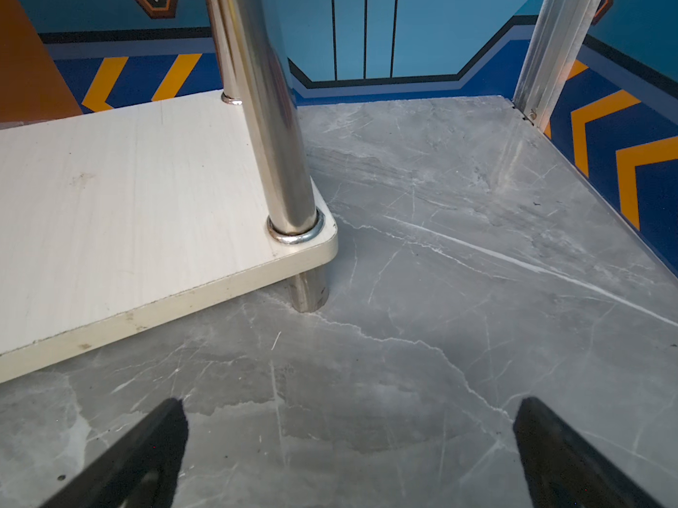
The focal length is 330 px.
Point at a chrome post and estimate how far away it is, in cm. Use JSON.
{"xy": [296, 220], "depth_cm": 16.0}
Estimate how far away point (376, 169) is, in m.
0.319
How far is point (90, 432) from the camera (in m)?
0.168
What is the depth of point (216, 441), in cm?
16.6
